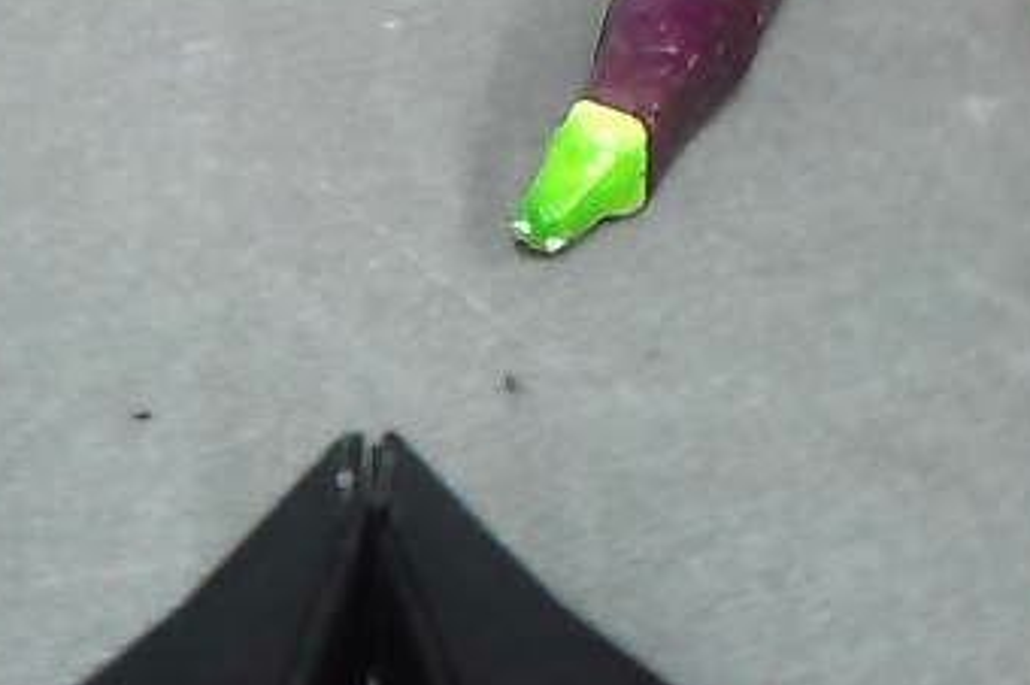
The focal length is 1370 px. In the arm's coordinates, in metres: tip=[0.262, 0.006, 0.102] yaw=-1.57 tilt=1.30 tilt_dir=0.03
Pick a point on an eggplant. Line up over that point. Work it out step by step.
Eggplant: pixel (686, 7)
Going straight down, the gripper lands: below the picture
Error right in the picture: about 0.067 m
Error up in the picture: about 0.187 m
Picture right, in the arm's axes = (cos(yaw), sin(yaw)) = (cos(-1.57), sin(-1.57)) = (0.001, -1.000)
Picture up, in the arm's axes = (-sin(yaw), cos(yaw)) = (1.000, 0.001)
Move = error right * picture right + error up * picture up = 0.067 * (0.001, -1.000) + 0.187 * (1.000, 0.001) = (0.187, -0.067) m
Target = tip + move = (0.262, 0.006) + (0.187, -0.067) = (0.449, -0.061) m
Length of the move = sqrt(0.187^2 + (-0.067)^2) = 0.199 m
Lined up already (within 0.02 m)? 0.199 >= 0.02, so no
